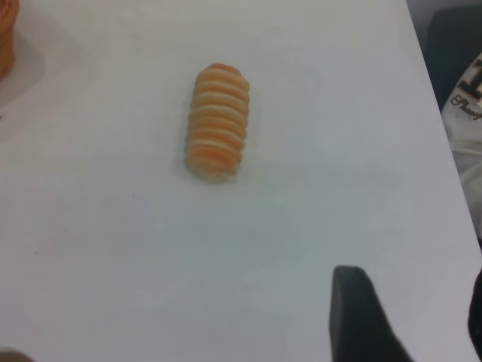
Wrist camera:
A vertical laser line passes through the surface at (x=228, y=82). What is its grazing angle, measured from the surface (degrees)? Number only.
78

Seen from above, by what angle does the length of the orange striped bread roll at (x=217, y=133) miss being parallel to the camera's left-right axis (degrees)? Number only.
85

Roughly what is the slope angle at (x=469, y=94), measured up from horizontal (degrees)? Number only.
69

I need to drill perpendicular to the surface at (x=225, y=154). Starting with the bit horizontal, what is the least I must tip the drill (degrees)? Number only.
65

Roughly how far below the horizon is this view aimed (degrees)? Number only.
58

